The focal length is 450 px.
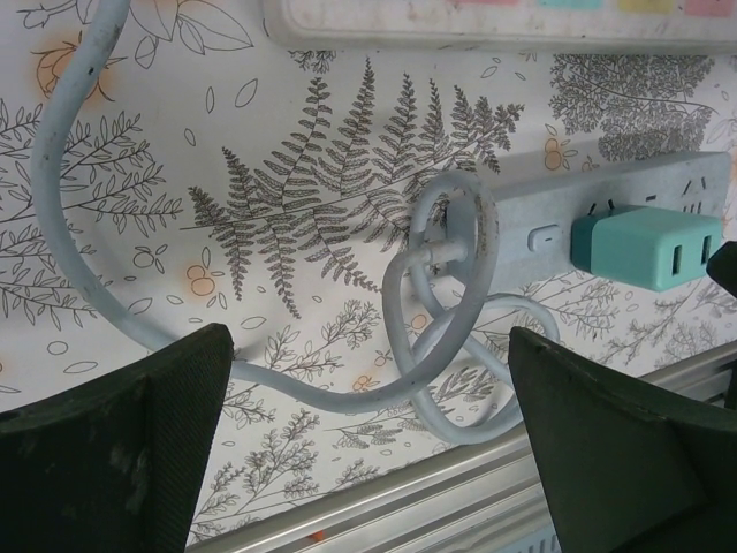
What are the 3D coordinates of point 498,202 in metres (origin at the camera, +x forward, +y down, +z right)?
(0.195, -0.033, 0.058)

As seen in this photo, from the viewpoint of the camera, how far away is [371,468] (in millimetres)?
248

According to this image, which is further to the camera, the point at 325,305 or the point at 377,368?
the point at 377,368

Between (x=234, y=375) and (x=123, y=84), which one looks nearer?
(x=123, y=84)

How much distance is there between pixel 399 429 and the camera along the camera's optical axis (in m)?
0.247

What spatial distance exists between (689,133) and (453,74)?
171mm

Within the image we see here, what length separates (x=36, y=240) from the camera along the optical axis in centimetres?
15.5

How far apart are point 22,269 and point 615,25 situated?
0.249 metres

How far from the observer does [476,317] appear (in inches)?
5.64

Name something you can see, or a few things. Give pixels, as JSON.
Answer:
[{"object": "coiled pale blue cable", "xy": [451, 288]}]

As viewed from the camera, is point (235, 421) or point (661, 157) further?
point (661, 157)

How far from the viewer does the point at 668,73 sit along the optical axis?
24.7 cm

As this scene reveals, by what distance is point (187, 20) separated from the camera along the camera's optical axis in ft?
0.503

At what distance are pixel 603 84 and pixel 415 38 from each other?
5.16 inches

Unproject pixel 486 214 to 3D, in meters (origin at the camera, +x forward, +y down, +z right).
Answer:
(0.151, -0.021, 0.041)

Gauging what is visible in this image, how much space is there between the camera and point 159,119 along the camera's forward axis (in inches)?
6.25

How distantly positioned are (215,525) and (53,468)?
18.2cm

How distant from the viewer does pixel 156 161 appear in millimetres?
162
